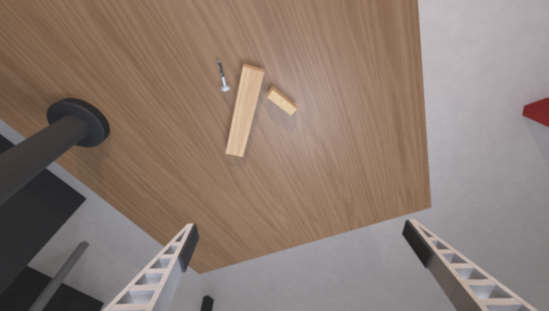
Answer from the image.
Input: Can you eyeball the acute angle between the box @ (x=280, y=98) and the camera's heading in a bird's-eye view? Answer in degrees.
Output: 49
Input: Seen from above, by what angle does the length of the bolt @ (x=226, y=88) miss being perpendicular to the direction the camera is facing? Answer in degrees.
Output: 83
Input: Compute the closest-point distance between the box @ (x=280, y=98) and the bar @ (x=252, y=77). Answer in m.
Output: 0.014
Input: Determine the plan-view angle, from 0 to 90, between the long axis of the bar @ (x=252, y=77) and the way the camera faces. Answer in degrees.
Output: 18
